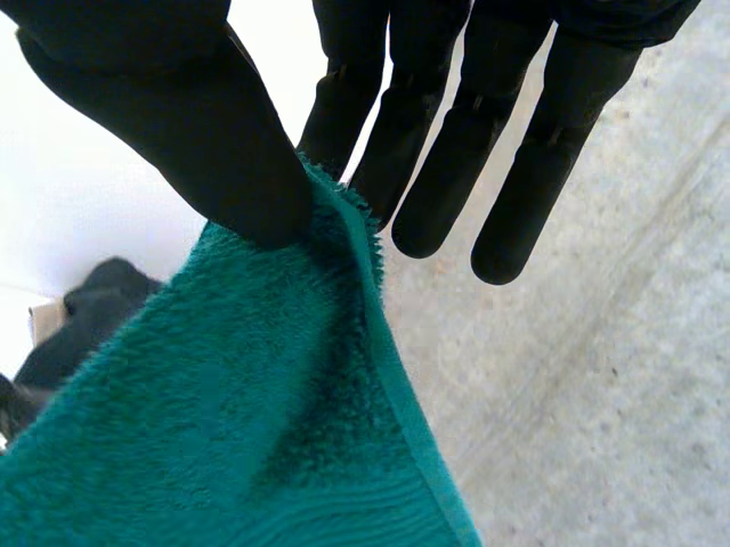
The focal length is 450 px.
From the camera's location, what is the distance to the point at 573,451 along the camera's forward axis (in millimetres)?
641

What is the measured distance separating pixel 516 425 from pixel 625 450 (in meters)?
0.148

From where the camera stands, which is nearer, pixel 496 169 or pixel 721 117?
pixel 721 117

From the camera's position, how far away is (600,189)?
0.729 metres

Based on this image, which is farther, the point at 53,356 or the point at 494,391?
the point at 494,391

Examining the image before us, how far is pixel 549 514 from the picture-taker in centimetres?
63.4

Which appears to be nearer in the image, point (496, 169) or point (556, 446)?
point (556, 446)

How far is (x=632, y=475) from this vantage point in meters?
0.596

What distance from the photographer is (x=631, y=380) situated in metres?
0.629

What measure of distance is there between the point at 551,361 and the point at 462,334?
15.1cm

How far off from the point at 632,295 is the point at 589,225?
5.17 inches

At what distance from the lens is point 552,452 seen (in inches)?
25.76

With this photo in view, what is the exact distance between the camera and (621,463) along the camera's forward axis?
0.607 meters

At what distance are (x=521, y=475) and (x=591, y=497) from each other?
9.4 cm

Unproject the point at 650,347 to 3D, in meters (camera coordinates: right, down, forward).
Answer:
(0.409, 0.109, 0.629)

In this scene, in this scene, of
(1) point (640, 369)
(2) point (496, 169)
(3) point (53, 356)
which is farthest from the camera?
(2) point (496, 169)

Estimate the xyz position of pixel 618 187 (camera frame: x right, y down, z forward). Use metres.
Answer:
(0.413, -0.132, 0.715)

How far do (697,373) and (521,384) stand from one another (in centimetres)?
22.9

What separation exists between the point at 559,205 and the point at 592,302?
17.6cm

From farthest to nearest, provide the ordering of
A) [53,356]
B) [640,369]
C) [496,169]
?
[496,169] > [640,369] > [53,356]

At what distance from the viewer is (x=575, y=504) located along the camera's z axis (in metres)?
0.621

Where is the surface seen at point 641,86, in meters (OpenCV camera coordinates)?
(0.468, -0.307, 0.743)

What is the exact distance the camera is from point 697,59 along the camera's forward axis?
2.327 ft
